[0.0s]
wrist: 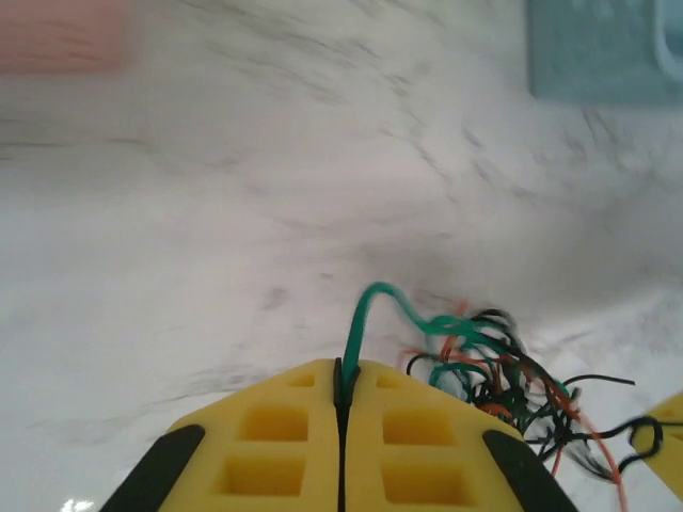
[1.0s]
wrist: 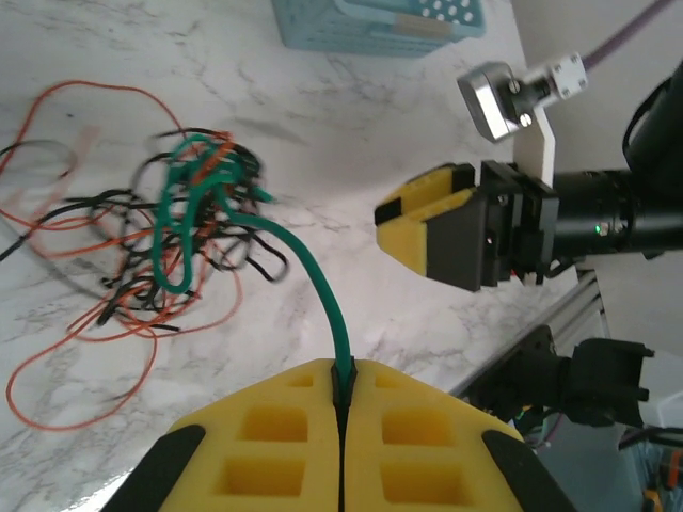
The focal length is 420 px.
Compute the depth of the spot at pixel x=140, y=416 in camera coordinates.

26.9 cm.

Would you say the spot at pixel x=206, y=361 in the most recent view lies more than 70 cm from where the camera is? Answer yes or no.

No.

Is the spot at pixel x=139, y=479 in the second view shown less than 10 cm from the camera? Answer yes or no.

Yes.

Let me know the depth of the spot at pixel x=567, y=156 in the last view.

70.6 cm.

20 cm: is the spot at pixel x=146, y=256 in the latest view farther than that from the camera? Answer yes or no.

Yes.

